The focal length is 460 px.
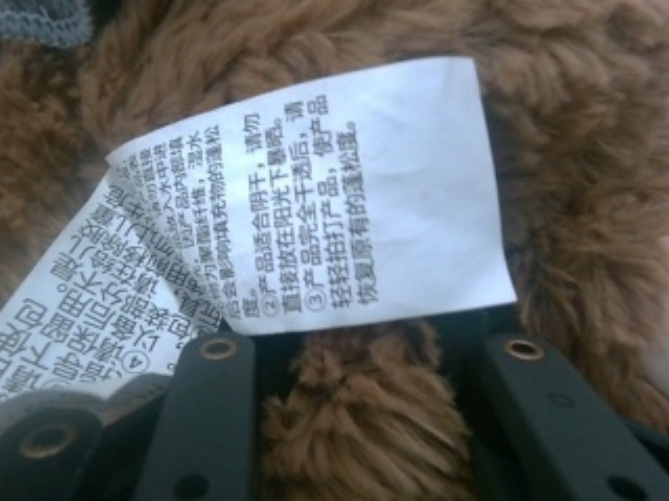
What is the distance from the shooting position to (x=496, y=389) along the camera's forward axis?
0.069 metres

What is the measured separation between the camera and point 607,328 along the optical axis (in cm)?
8.8

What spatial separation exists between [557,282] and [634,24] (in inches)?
1.93

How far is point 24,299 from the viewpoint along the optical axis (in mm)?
83

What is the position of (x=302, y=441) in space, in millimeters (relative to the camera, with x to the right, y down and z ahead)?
(-5, 31, 73)

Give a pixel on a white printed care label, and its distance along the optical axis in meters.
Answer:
[323,199], 0.078 meters

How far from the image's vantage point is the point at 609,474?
51 millimetres

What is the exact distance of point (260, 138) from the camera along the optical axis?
80mm

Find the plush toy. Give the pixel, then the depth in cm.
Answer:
[364, 428], 7.3 cm

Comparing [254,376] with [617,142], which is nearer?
[254,376]

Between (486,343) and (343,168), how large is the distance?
0.124 ft

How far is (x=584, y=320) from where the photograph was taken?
90 millimetres

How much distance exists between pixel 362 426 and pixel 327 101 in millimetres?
54

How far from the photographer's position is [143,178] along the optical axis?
0.086m

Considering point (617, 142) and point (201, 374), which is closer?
point (201, 374)

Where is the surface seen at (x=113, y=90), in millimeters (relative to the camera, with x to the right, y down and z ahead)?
(-49, -36, 97)

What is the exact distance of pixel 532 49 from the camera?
84 millimetres

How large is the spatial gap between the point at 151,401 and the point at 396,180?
5.3 centimetres
